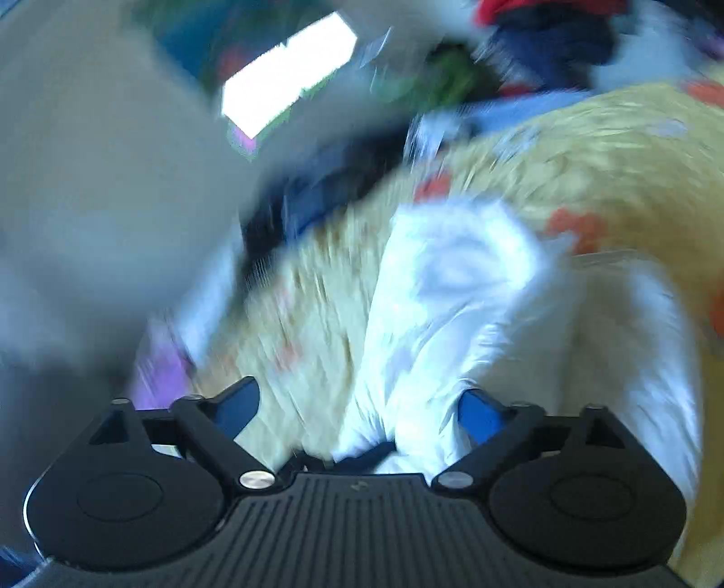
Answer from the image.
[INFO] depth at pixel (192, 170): 72.9 inches
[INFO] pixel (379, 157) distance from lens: 34.2 inches
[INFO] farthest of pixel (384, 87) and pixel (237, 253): Pixel (384, 87)
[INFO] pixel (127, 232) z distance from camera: 70.5 inches
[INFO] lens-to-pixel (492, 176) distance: 19.6 inches
